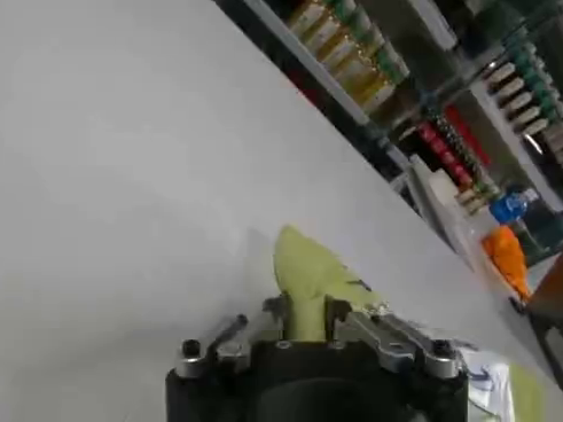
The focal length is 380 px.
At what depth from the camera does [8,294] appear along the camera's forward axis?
4.93 inches

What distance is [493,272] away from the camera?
109.6 cm

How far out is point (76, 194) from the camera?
0.552 feet

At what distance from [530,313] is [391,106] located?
78.5 cm

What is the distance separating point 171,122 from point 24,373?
0.183 meters

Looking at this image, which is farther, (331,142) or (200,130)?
(331,142)

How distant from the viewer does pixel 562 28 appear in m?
1.296

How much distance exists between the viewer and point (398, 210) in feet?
2.016

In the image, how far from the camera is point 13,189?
147 millimetres

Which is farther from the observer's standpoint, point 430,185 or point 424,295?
point 430,185

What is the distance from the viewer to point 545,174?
1.635 meters

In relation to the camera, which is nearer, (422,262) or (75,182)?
(75,182)

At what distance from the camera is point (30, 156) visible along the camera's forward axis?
162 mm

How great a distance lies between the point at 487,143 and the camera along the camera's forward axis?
1808 mm

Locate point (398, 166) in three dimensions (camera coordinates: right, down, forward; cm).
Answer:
(49.0, -18.4, 158.6)

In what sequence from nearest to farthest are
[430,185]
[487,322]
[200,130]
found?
1. [200,130]
2. [487,322]
3. [430,185]

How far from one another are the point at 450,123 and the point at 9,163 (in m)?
1.522

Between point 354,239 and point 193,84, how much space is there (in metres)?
0.216

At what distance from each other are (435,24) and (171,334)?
1.329 m

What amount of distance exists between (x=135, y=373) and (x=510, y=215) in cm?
110.1

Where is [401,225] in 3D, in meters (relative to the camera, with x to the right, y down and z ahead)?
(0.182, 0.022, 0.570)

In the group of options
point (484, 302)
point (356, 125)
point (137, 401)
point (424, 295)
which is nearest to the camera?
point (137, 401)

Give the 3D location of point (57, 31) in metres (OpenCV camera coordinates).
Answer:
(-0.133, -0.107, 0.225)
